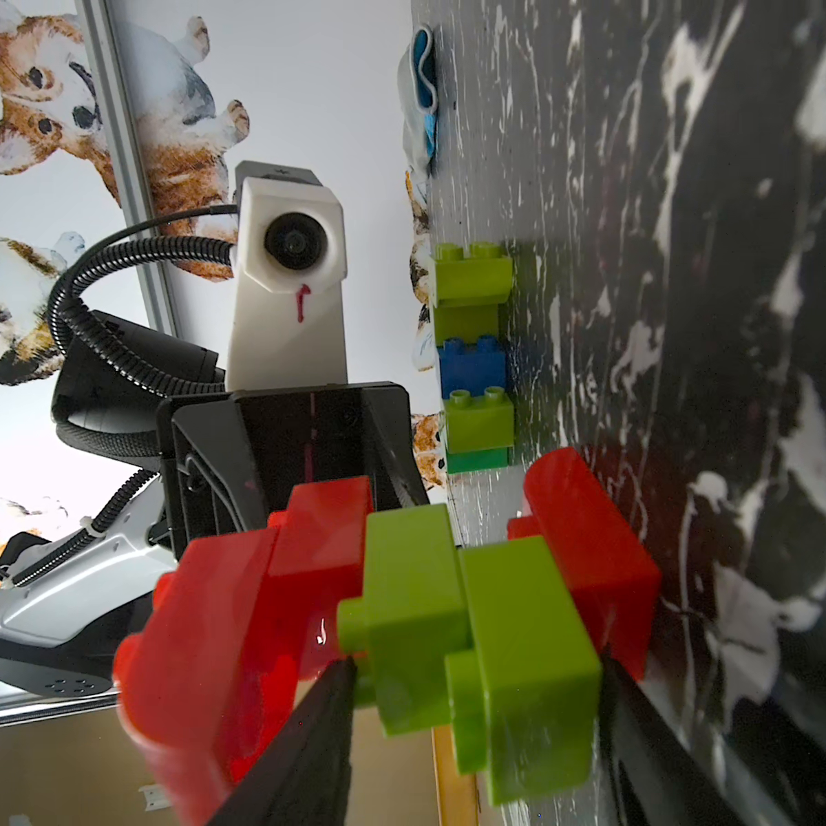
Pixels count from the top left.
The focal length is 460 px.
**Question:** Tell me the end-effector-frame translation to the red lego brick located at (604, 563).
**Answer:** 2.4 centimeters right; 2.4 centimeters up; 0.7 centimeters forward

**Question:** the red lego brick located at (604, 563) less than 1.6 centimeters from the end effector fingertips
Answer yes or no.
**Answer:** no

